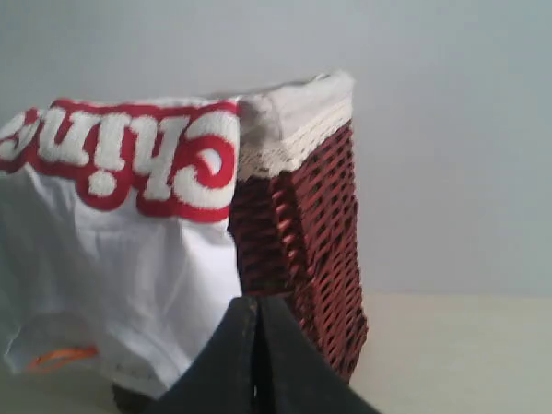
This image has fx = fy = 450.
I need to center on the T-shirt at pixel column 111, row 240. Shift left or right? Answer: left
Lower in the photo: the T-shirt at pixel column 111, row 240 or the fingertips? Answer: the fingertips
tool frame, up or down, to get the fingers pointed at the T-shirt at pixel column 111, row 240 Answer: down
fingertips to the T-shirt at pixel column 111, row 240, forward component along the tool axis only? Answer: approximately 0.197 m
